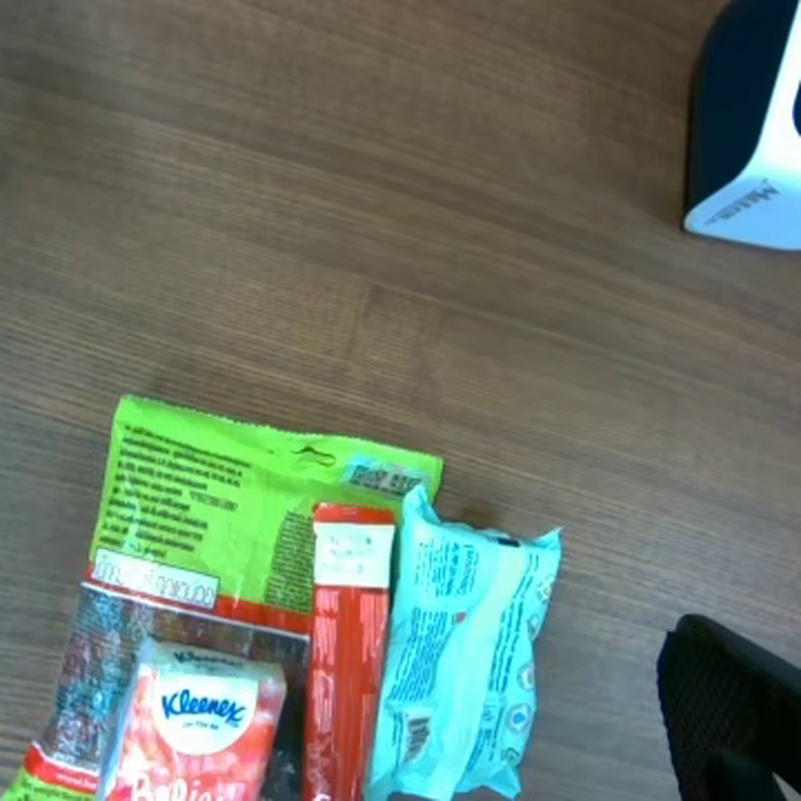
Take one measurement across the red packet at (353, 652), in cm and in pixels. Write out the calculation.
Physical size ≈ 2.8 cm
Edge pixels: (313, 651), (384, 654)
Size in pixels = √((384 − 313)² + (654 − 651)²) = 71 px
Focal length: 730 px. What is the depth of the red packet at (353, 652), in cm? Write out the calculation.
Depth = focal length × physical size / size in pixels = 730 × 2.8 / 71 = 28.8 cm
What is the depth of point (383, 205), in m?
0.34
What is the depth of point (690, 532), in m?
0.36
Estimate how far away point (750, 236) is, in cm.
36.9
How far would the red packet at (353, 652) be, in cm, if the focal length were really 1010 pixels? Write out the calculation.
Depth = focal length × physical size / size in pixels = 1010 × 2.8 / 71 = 39.8 cm
